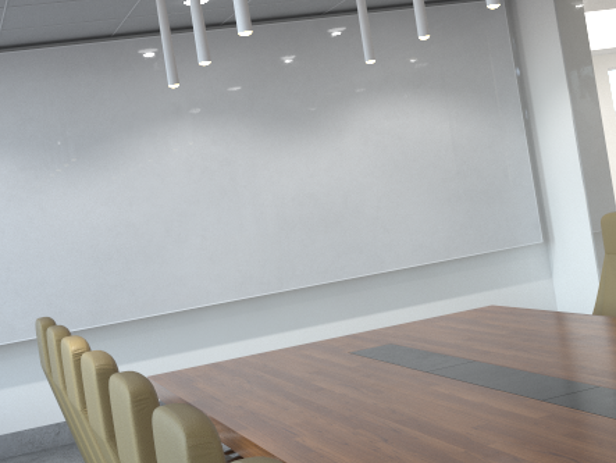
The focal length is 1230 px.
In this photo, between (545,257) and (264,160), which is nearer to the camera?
(264,160)

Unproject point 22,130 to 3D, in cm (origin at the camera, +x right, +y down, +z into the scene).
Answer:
(-244, -88, 1084)

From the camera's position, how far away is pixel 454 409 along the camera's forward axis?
484 cm

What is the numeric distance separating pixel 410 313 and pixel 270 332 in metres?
1.41

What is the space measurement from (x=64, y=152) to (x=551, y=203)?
15.5 ft

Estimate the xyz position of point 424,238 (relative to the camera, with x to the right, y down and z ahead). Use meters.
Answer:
(1.13, 0.07, 11.84)

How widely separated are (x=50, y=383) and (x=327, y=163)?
554 centimetres

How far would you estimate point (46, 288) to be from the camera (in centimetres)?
1088

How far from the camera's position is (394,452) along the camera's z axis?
4.27m

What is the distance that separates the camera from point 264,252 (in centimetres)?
1141

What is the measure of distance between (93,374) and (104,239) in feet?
23.2

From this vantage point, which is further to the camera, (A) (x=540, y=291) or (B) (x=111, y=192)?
(A) (x=540, y=291)

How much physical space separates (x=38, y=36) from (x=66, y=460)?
3.53 m

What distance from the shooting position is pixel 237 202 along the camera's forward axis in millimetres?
11346

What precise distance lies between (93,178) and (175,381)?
4.27m

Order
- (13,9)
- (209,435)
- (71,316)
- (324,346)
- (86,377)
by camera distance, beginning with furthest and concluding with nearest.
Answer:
1. (71,316)
2. (13,9)
3. (324,346)
4. (86,377)
5. (209,435)

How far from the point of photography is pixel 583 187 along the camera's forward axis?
452 inches

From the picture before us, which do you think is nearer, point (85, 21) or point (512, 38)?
point (85, 21)

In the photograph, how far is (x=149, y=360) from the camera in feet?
37.1

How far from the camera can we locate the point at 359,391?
5.66m

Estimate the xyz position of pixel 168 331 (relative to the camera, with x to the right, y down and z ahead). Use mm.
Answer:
(-1246, 899, 11374)

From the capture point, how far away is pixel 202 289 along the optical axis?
11.2 metres

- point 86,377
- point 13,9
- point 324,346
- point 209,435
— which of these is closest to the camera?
point 209,435
